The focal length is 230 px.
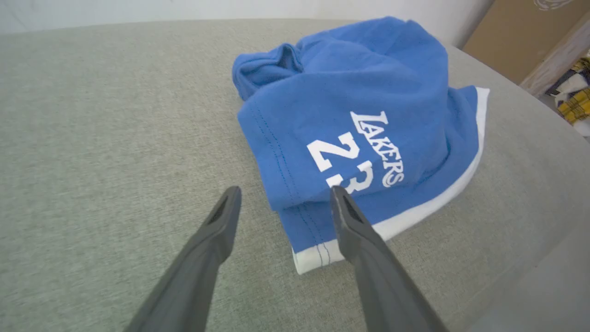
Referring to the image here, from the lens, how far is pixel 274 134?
0.152m

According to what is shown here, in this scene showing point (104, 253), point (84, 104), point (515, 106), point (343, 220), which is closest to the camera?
point (343, 220)

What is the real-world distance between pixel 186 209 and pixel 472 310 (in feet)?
0.688

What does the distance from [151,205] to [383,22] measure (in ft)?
0.744

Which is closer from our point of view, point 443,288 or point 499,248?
point 443,288

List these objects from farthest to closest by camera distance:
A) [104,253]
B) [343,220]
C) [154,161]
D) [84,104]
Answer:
1. [84,104]
2. [154,161]
3. [104,253]
4. [343,220]

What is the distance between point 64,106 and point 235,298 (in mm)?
198

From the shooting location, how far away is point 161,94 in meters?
0.200

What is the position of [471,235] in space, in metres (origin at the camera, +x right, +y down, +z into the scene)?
(0.149, 0.064, 0.186)

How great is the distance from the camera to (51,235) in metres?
0.120

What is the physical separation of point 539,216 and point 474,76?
25.7cm

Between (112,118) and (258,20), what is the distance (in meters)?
0.276

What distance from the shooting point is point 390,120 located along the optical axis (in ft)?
0.489

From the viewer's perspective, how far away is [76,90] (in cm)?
18.9

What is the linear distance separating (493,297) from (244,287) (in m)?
0.184

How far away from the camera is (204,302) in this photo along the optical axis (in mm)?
64

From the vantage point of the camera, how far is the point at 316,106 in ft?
0.479

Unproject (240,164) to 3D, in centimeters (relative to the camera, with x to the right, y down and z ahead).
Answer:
(-3.9, 0.3, 16.9)

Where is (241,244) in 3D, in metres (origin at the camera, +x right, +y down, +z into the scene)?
(-0.032, 0.052, 0.141)

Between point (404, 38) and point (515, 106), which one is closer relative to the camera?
point (404, 38)

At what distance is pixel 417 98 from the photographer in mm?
154

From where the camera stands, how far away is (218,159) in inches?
6.61
